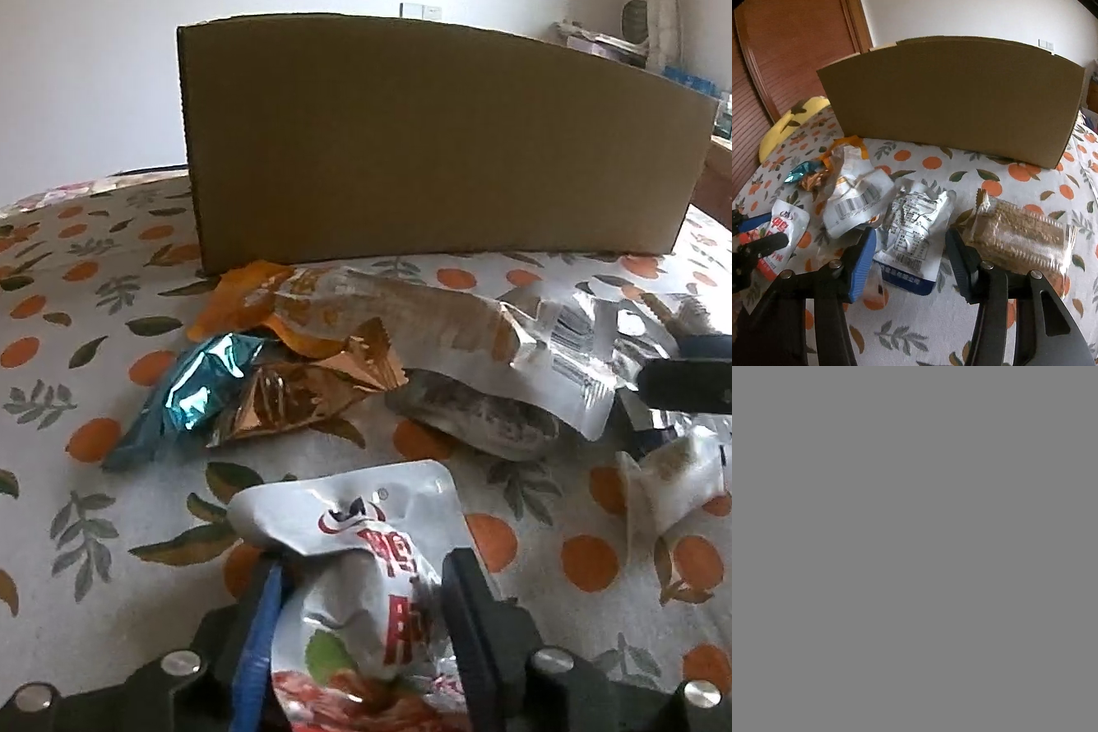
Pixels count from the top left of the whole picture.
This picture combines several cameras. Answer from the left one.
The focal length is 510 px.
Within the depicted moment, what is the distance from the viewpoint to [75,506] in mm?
134

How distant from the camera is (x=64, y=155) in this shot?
1605mm

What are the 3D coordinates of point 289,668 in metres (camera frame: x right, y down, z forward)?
(-0.016, 0.060, 0.088)

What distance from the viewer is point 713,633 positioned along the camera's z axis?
0.355 feet

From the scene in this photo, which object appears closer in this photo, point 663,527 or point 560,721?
point 560,721

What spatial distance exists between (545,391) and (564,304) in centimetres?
5.1

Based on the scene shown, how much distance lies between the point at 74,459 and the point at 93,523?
3.0cm

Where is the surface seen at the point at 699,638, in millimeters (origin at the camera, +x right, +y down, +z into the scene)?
(99, 75, 108)

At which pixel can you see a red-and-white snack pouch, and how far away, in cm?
[370,617], 9.7 cm

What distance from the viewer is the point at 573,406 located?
0.15 meters

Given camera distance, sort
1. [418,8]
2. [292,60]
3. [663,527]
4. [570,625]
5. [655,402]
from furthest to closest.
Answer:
[418,8]
[292,60]
[655,402]
[663,527]
[570,625]

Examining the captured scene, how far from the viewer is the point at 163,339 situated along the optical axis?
0.20 metres

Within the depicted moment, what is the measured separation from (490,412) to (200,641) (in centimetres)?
11.0

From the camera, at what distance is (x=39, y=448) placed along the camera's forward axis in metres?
0.15

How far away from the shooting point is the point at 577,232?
0.28 meters

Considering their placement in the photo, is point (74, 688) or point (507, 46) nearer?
point (74, 688)

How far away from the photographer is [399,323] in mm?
178

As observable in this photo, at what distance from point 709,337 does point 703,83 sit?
78.04 inches
